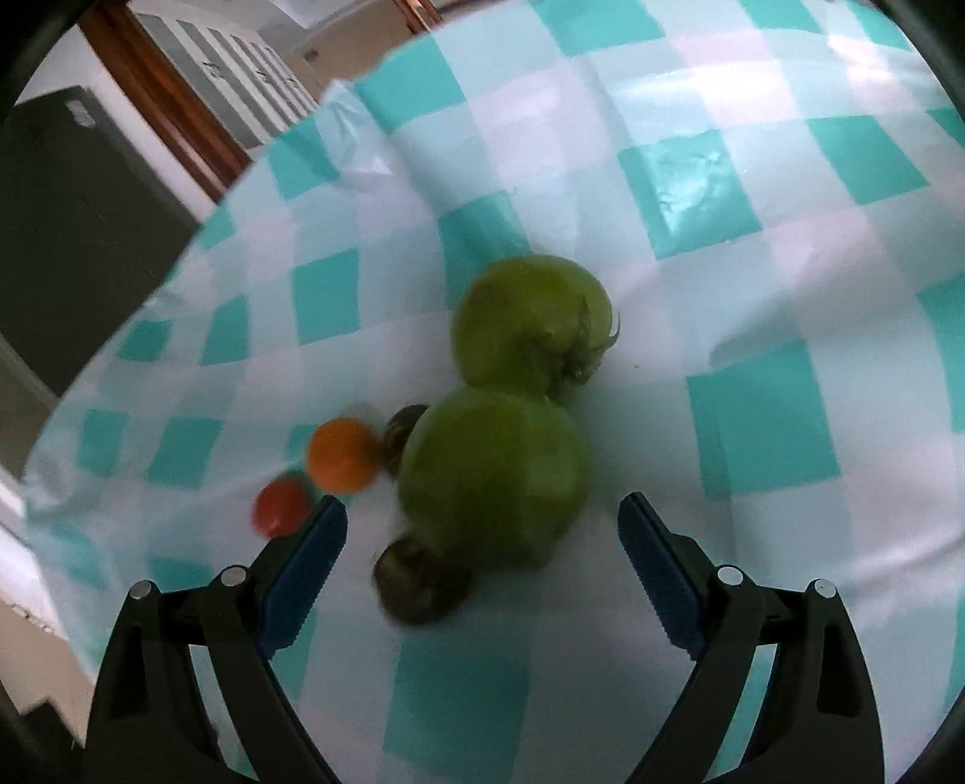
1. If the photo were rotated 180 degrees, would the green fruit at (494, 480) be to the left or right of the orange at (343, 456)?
left
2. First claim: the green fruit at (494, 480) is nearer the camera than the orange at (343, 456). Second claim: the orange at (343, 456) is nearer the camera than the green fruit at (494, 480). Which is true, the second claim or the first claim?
the first claim
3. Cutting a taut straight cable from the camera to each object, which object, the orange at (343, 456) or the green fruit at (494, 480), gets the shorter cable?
the green fruit
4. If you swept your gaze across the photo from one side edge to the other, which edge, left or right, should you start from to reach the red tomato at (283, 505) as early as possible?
left
